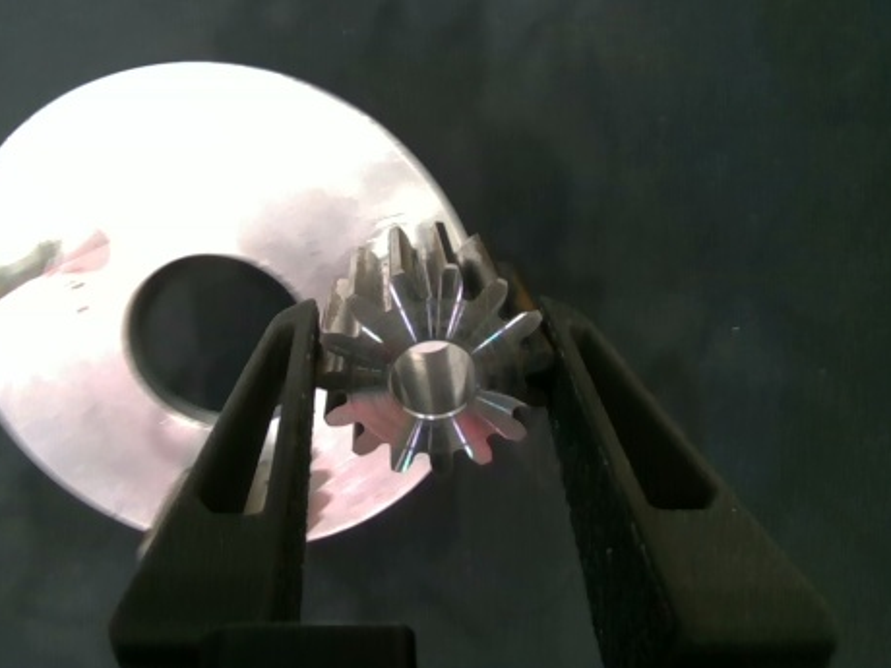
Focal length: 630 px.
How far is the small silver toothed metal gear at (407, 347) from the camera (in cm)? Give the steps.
Real size ≈ 3.3 cm
Opposite edges: (324, 347), (520, 347)
Apparent size = 520 − 324 = 196 px
Depth = focal length × real size ÷ apparent size = 630 × 3.3 ÷ 196 = 10.6 cm
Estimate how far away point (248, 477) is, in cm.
8.8
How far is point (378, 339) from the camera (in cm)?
10.6
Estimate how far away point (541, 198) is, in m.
0.155
